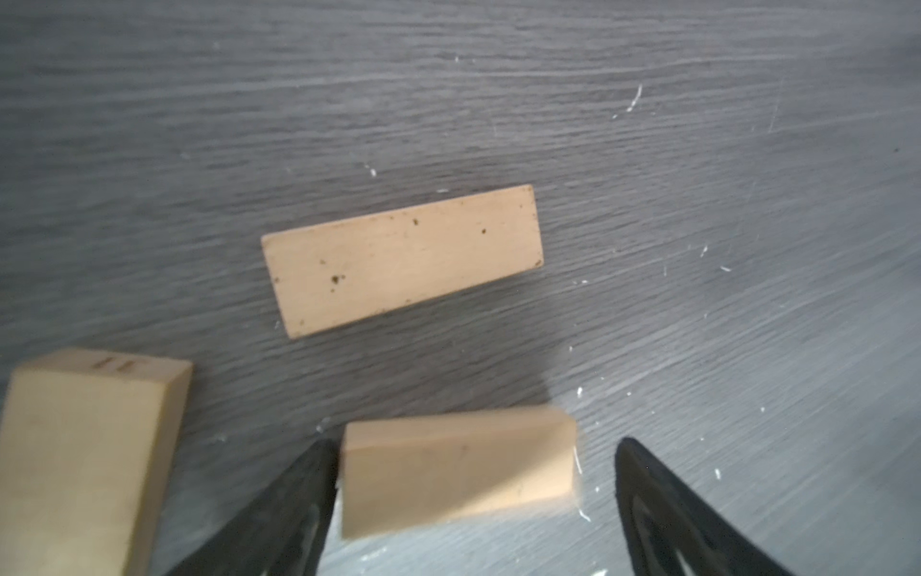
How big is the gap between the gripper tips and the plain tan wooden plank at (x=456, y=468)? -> The fingertips are 0.3 in from the plain tan wooden plank at (x=456, y=468).
